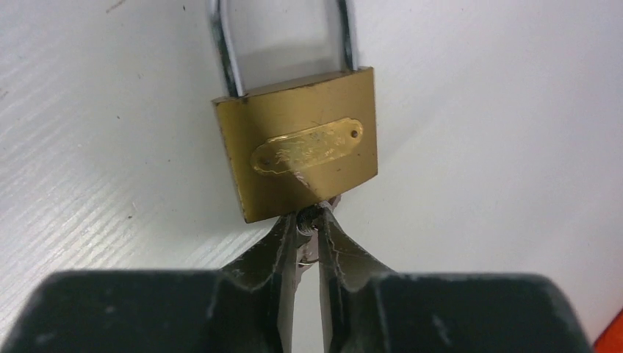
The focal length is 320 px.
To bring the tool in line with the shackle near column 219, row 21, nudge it left.
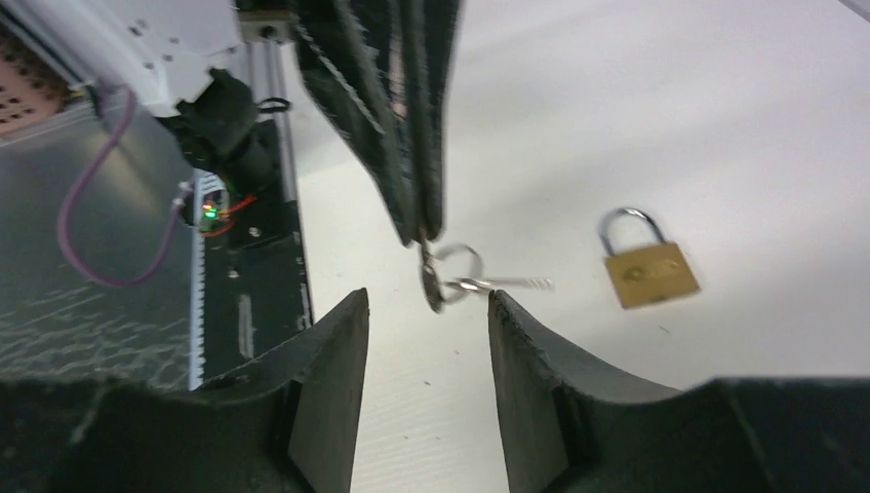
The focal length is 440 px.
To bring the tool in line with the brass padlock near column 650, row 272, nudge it right.
